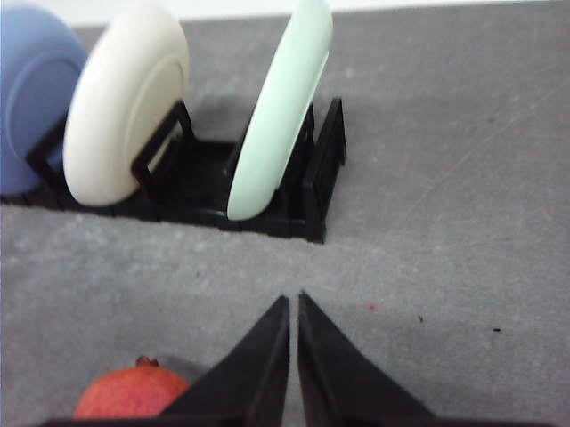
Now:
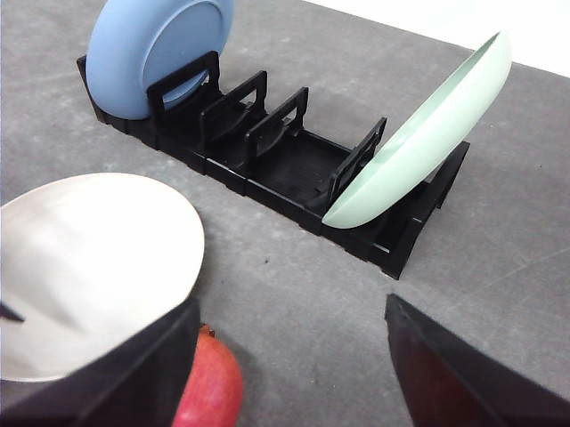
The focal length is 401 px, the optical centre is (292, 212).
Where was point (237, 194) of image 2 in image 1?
[152, 223]
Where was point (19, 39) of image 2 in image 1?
out of view
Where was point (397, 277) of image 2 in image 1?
[322, 242]
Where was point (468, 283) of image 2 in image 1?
[386, 222]
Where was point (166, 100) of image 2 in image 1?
[52, 160]
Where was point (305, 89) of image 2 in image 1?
[179, 101]
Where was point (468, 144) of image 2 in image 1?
[338, 99]
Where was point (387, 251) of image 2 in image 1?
[303, 221]
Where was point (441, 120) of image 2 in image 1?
[275, 86]
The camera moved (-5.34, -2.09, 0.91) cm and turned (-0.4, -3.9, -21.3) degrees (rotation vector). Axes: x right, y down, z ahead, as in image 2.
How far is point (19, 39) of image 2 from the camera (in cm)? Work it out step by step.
Same point in image 1: out of view, so can't triangulate
Estimated depth ≈ 61.8 cm
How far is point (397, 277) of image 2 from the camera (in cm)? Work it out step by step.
Same point in image 1: (322, 242)
Lens distortion: small
Without the rotation = (322, 242) rotated by (0.4, 3.9, 21.3) degrees = (336, 253)
Parallax in x = 336 - 397 = -61 px
Pixels from centre = 336 - 292 = 44 px
Depth = (focal length · move right - pixels from centre · move ahead) / parallax = (401 · (-5.34) - 44 · 0.91) / (-61) = (-2141.34 - 40.04) / (-61) = -2181.38 / (-61) = 35.8 cm
